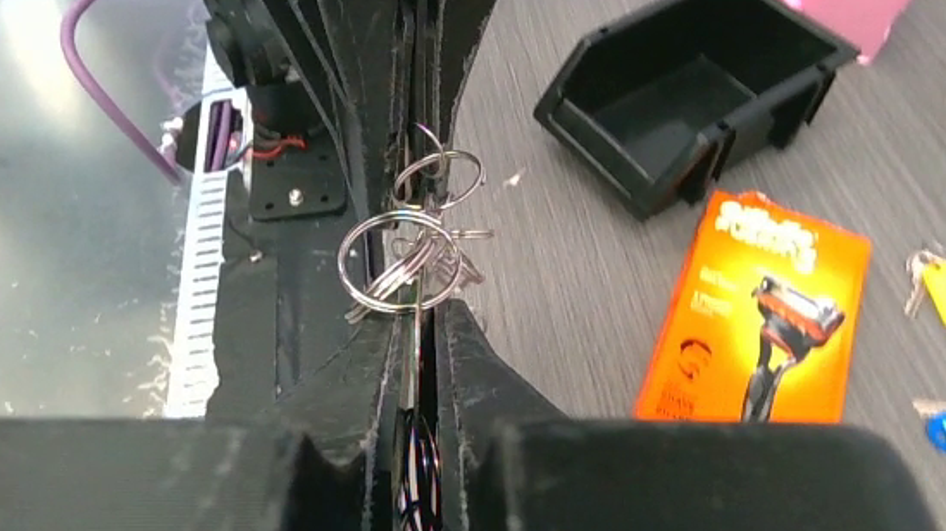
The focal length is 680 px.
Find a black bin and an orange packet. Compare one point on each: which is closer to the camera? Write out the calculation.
Black bin: at (664, 99), depth ~ 52.8 cm
Orange packet: at (755, 342), depth ~ 38.7 cm
Depths: 38.7 < 52.8
Closer to the camera: orange packet
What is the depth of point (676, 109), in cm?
52.1
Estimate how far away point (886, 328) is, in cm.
41.0
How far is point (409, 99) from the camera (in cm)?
16.4
